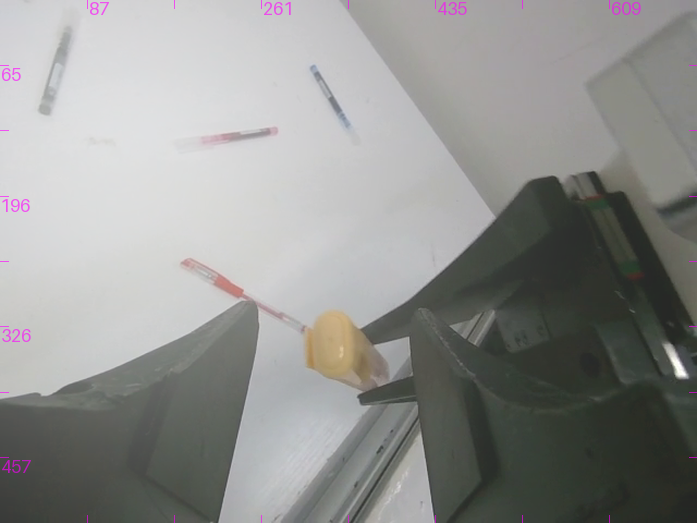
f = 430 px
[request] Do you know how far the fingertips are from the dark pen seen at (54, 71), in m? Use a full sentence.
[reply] From the fingertips, the distance to the dark pen seen at (54, 71) comes to 0.429 m.
